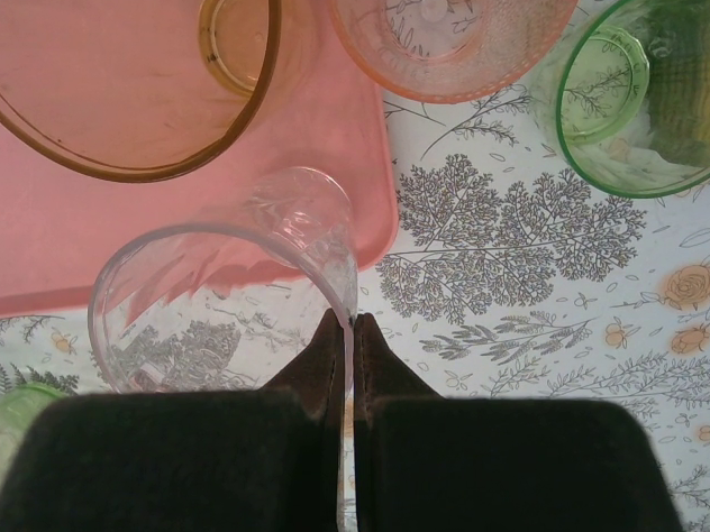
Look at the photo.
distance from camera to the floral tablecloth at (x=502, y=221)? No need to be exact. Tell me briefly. 10 inches or so.
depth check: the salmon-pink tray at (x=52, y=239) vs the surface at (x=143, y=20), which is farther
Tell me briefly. The salmon-pink tray at (x=52, y=239), I'd say.
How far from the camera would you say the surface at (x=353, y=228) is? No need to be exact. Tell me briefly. Roughly 10 inches.
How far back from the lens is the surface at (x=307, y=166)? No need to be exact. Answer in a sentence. It's about 10 inches away.
